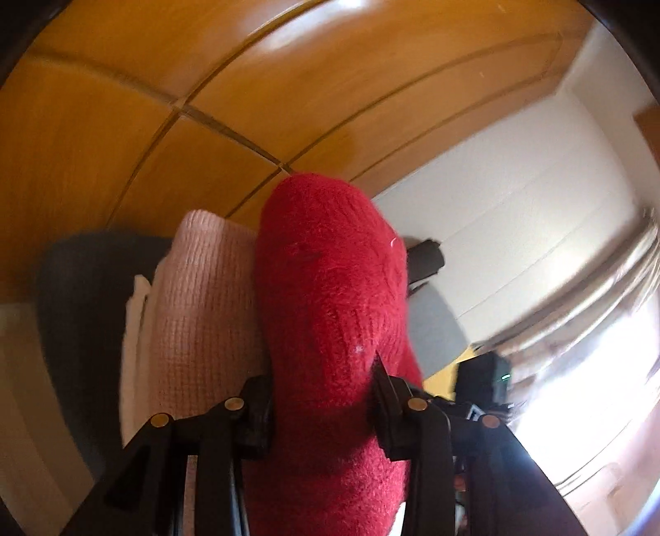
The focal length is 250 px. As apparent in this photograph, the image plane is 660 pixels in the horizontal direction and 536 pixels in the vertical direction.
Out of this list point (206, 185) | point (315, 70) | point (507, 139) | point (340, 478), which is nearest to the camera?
point (340, 478)

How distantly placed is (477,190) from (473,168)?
138 mm

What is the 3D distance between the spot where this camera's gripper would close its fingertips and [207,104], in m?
0.469

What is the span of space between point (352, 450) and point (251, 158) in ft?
2.079

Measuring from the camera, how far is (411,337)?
43.10 inches

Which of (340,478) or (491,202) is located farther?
(491,202)

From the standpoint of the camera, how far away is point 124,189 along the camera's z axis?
37.8 cm

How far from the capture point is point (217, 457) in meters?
0.061

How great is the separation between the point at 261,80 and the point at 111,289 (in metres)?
0.434

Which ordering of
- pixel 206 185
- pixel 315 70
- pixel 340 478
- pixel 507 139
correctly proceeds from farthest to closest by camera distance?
pixel 507 139
pixel 206 185
pixel 315 70
pixel 340 478

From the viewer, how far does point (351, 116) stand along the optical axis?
58.2cm

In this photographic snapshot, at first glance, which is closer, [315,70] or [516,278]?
[315,70]

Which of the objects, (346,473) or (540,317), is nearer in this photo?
(346,473)

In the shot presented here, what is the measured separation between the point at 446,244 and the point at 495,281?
0.355 meters

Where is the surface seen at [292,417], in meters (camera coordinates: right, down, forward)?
(-0.014, 0.056, 0.098)

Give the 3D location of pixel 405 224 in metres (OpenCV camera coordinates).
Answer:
(0.440, -0.337, 1.308)

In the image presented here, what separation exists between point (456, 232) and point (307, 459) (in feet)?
4.557

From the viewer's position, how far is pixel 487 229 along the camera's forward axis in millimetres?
1160

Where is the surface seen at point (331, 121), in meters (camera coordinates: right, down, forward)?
(0.019, -0.433, 0.567)

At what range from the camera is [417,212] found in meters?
1.281

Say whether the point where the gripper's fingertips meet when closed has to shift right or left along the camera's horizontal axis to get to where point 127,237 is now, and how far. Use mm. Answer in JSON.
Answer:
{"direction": "left", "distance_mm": 322}

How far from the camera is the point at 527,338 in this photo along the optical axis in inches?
40.71

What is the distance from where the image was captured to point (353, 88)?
0.474 meters

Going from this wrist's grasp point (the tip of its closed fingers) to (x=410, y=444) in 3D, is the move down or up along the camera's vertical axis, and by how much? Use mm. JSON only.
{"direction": "down", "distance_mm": 20}

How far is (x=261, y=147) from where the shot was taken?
0.534m

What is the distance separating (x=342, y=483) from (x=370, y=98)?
74.7cm

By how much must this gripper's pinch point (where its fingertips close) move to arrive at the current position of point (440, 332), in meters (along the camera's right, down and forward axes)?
(0.545, 0.183, 0.957)
